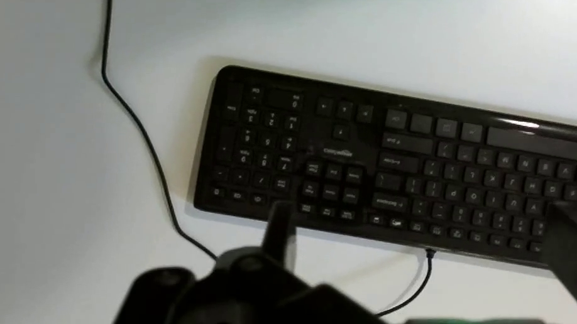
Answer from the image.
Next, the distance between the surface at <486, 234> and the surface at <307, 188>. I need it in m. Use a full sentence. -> The segment joining the surface at <486, 234> and the surface at <307, 188> has a length of 0.172 meters.
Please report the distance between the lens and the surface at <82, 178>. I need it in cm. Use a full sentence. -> The surface at <82, 178> is at a depth of 46.4 centimeters.
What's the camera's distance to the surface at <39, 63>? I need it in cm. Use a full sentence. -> The surface at <39, 63> is at a depth of 46.1 centimeters.
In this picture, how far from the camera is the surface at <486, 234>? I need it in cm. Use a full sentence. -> Looking through the camera, the surface at <486, 234> is about 41.4 centimeters away.
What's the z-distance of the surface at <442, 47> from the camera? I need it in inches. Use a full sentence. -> Seen from the camera, the surface at <442, 47> lies at a depth of 16.9 inches.
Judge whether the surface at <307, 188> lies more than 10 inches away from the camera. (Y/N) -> Y.
